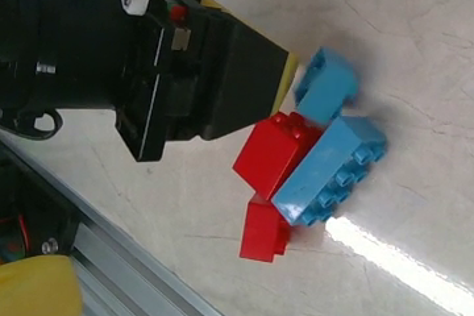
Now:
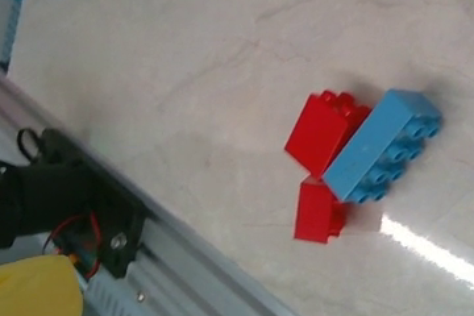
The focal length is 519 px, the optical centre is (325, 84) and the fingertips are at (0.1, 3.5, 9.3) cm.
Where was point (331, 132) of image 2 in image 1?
[281, 153]
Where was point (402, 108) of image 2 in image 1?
[351, 134]
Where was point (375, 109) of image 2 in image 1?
[326, 134]
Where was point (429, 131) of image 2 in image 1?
[375, 156]
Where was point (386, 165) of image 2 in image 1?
[334, 188]
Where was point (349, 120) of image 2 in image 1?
[299, 142]
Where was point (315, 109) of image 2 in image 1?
[265, 130]
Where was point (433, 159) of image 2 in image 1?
[378, 182]
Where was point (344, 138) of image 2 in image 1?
[294, 161]
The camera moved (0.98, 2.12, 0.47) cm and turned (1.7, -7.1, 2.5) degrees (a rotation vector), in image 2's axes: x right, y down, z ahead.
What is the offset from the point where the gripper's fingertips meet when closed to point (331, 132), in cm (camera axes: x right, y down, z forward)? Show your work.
Match in image 1: (281, 153)
Lens distortion: small
Corrected for the turn = (281, 153) rotated by (-1.7, 7.1, -2.5) degrees = (349, 169)
Parallax in y = 169 − 132 = 37 px
Pixels from centre = 169 − 84 = 85 px
Depth = (focal length × move down − pixels from centre × move ahead) / parallax = (519 × 2.12 − 85 × 0.47) / 37 = (1100.28 − 39.95) / 37 = 1060.33 / 37 = 28.7 cm
Right of the camera = (x − centre x) × depth / focal length = (331 − 325) × 28.7 / 519 = 0.3 cm
Down from the camera = (y − centre y) × depth / focal length = (132 − 84) × 28.7 / 519 = 2.7 cm
Offset = (right, down, depth) − fingertips = (0.3, 2.7, 28.7) − (0.1, 3.5, 9.3) = (0.2, -0.8, 19.4) cm
If I closed now, would that point be between the fingertips? no
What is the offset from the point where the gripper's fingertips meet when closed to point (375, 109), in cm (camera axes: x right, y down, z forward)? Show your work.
Match in image 1: (326, 134)
Lens distortion: small
Corrected for the turn = (326, 134) rotated by (-1.7, 7.1, -2.5) degrees = (393, 149)
Parallax in y = 149 − 109 = 40 px
Pixels from centre = 149 − 84 = 65 px
Depth = (focal length × move down − pixels from centre × move ahead) / parallax = (519 × 2.12 − 65 × 0.47) / 40 = (1100.28 − 30.55) / 40 = 1069.73 / 40 = 26.7 cm
Right of the camera = (x − centre x) × depth / focal length = (375 − 325) × 26.7 / 519 = 2.6 cm
Down from the camera = (y − centre y) × depth / focal length = (109 − 84) × 26.7 / 519 = 1.3 cm
Offset = (right, down, depth) − fingertips = (2.6, 1.3, 26.7) − (0.1, 3.5, 9.3) = (2.5, -2.2, 17.4) cm
If I closed now, would that point be between the fingertips? no
